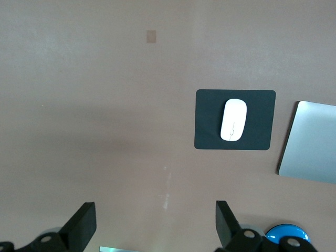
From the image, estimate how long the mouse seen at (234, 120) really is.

close to 11.3cm

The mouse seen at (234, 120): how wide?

About 6.0cm, judging by the image.

